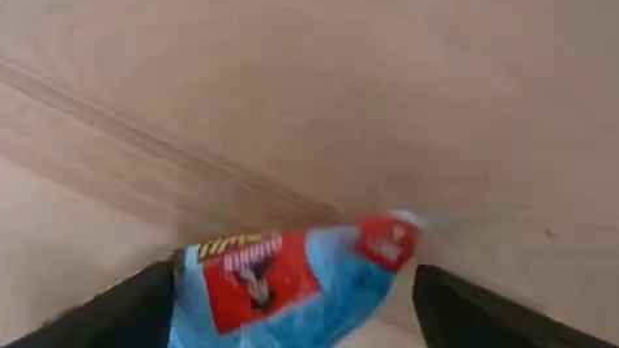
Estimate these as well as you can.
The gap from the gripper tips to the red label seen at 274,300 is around 1.6 centimetres.
